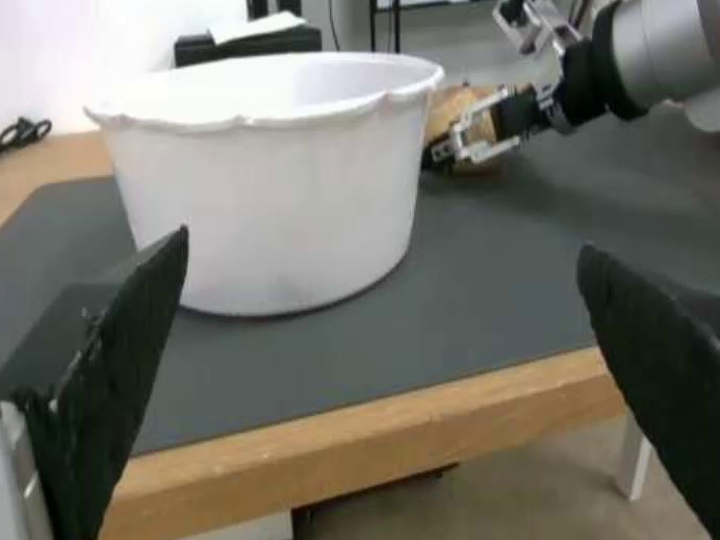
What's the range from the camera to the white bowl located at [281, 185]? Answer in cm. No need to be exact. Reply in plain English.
From the viewpoint of this photo, the white bowl located at [281, 185] is 27 centimeters away.
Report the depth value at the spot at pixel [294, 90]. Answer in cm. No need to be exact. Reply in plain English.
The range from the camera to the spot at pixel [294, 90] is 45 centimeters.
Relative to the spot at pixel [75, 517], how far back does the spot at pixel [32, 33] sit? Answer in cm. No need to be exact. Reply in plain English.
The difference in camera distance, the spot at pixel [32, 33] minus the spot at pixel [75, 517], is 64 centimeters.
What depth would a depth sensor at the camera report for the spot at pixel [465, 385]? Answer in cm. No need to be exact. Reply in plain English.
The spot at pixel [465, 385] lies at roughly 27 centimeters from the camera.
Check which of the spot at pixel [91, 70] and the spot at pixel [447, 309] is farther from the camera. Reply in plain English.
In this photo, of the spot at pixel [91, 70] and the spot at pixel [447, 309], the more distant one is the spot at pixel [91, 70].
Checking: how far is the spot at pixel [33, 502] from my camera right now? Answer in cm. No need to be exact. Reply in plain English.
From the lens, the spot at pixel [33, 502] is about 8 centimeters away.
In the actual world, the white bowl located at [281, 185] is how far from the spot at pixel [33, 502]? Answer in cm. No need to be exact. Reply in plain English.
The Euclidean distance from the white bowl located at [281, 185] to the spot at pixel [33, 502] measures 21 centimeters.
